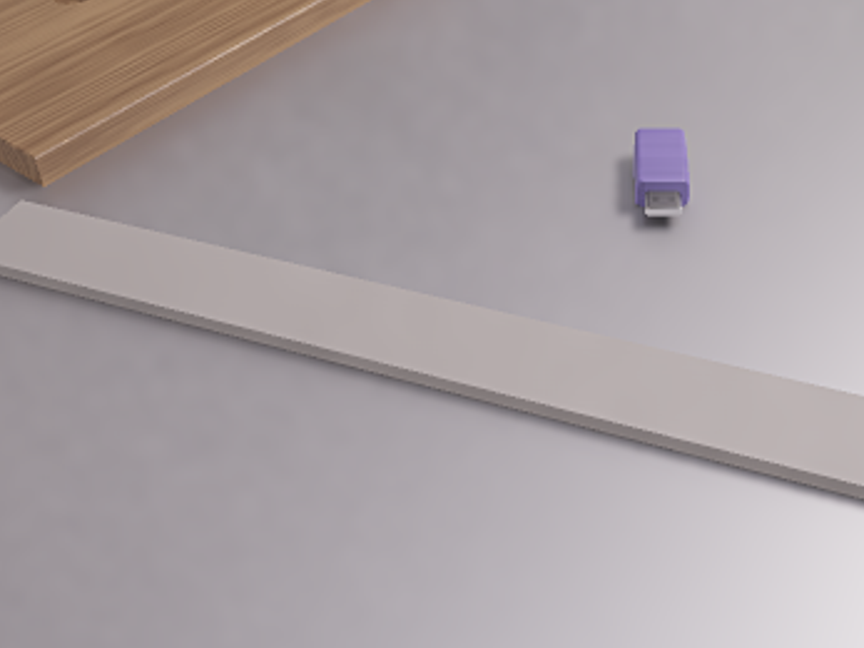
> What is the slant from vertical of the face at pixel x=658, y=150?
about 90 deg
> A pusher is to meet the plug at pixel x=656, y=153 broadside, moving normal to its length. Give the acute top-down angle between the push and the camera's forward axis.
about 84 deg
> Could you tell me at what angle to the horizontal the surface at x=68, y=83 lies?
about 0 deg
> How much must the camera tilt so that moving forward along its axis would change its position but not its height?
about 41 deg
